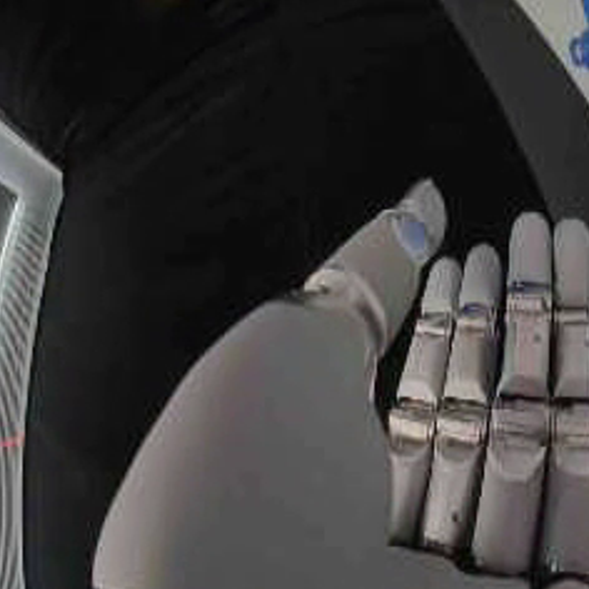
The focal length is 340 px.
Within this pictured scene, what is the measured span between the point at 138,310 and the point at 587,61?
3.804 feet

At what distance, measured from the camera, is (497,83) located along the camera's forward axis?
0.35 meters

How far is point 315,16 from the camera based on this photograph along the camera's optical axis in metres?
1.08

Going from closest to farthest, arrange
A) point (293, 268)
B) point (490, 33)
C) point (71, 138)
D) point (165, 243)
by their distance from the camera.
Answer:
point (490, 33) → point (293, 268) → point (165, 243) → point (71, 138)

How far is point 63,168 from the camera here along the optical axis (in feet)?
5.70

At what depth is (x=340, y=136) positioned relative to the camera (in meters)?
0.87

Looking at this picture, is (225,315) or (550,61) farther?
(225,315)

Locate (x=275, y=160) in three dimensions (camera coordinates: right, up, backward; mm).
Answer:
(-57, 302, -948)

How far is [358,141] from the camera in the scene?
2.745 feet

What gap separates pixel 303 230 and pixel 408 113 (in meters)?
0.36

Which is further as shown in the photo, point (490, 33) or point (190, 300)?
point (190, 300)

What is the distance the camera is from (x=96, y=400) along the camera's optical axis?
3.529ft

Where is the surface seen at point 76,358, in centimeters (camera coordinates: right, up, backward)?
(-87.2, -17.4, -120.8)

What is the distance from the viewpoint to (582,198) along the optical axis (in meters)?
0.23

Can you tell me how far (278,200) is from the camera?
0.90m

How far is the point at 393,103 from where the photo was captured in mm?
821

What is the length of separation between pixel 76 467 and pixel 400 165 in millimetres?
1318

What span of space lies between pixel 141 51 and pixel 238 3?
0.45 m

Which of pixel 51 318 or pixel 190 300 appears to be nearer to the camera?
pixel 190 300

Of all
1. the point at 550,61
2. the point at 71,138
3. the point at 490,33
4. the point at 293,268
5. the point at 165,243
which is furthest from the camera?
the point at 71,138

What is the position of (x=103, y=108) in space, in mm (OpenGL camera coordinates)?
(-948, 739, -1485)

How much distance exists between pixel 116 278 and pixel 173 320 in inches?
15.27

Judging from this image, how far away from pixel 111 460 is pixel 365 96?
1.16 m
